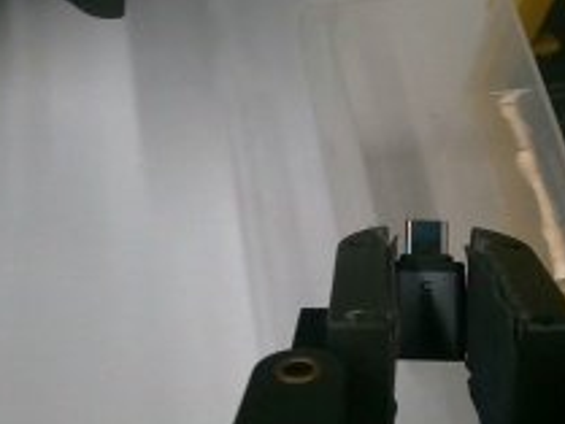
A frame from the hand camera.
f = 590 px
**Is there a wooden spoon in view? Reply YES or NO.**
NO

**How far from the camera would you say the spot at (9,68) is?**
33 cm

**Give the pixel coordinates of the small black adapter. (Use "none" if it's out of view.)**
(428,295)

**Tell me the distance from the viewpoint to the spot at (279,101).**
32 cm

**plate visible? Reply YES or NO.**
NO

